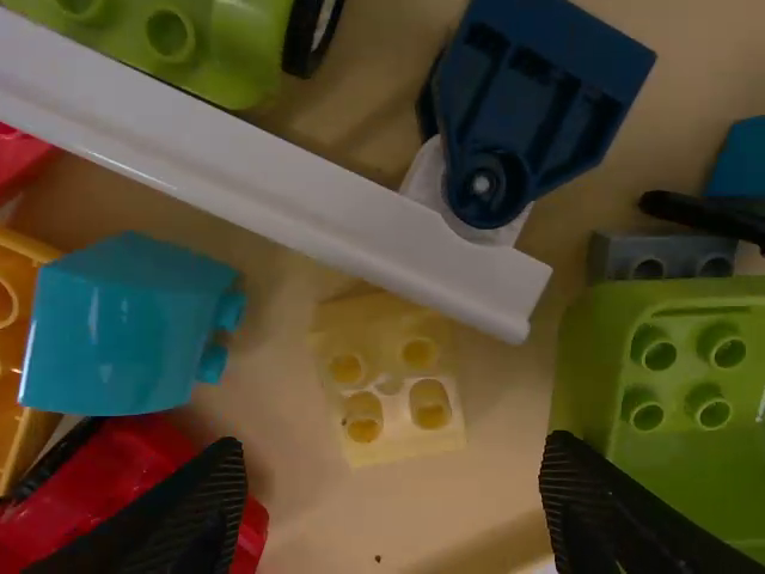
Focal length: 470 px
[request] Which way, right or left, would the pale yellow block at (389, 376) travel in the picture if someone kicked it straight away from the white bar? Format: JSON
[reply] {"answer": "right"}
[request] If every pixel's x is replaced by the image width minus x, which side of the green block at (683, 394) does the white bar land on, right or left? Format: JSON
[reply] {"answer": "right"}
[request] To slide the green block at (683, 394) away from the centre of the photo, which side of it should you push on, right or left? Format: JSON
[reply] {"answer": "left"}
[request] Scanning this photo from bottom to top, which of the white bar or the green block at (683, 394) do you reach last? Format: JSON
[reply] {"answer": "the white bar"}
